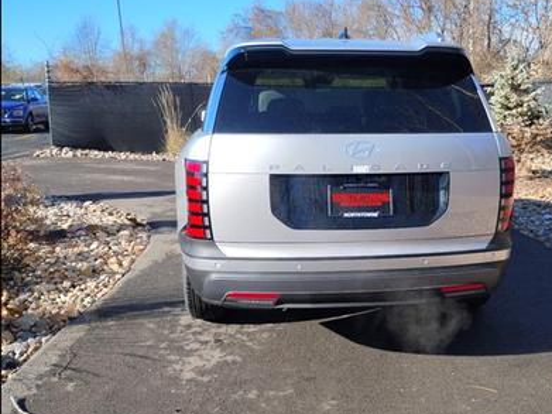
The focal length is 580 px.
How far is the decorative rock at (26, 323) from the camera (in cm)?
342.0
